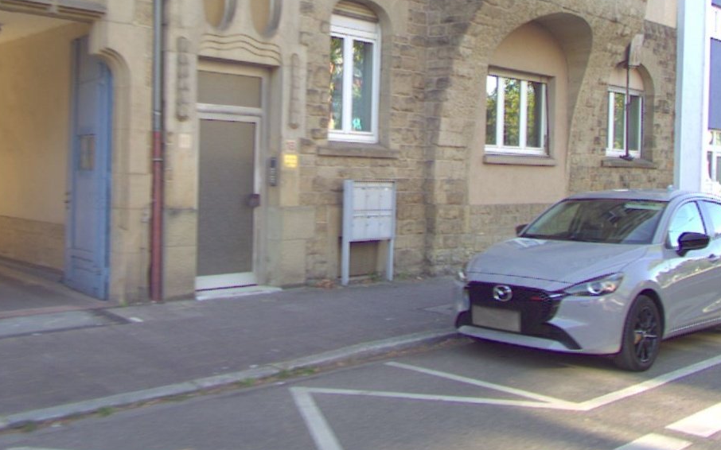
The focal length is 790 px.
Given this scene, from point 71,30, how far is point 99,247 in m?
2.84

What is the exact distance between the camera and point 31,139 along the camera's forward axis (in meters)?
10.3

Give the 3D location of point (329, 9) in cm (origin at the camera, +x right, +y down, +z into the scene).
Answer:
(-41, -269, 1016)

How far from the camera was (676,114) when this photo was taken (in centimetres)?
1782

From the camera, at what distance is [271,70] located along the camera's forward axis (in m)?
9.84

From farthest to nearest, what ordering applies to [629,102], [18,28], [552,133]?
[629,102], [552,133], [18,28]

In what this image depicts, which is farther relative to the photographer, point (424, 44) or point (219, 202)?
point (424, 44)

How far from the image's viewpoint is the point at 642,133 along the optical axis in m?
17.4

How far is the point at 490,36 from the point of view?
1178 centimetres

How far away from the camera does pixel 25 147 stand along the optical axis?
10.5 m

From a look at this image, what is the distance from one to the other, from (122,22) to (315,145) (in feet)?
9.99

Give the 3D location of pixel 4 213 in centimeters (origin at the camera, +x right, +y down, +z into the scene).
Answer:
(-522, -15, 1105)

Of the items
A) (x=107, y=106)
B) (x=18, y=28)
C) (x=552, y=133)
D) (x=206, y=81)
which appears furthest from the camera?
(x=552, y=133)

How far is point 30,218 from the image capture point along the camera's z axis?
1036 cm

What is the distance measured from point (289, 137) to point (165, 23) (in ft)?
7.13

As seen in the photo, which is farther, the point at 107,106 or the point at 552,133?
the point at 552,133

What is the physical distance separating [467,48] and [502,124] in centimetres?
444

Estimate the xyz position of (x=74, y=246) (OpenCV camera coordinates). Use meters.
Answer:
(-3.38, 0.26, 9.04)

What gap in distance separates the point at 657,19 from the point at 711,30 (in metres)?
2.29

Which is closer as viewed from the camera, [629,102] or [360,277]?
[360,277]

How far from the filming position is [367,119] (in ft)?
38.1

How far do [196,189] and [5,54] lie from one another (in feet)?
13.7

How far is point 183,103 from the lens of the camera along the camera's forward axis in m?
8.58
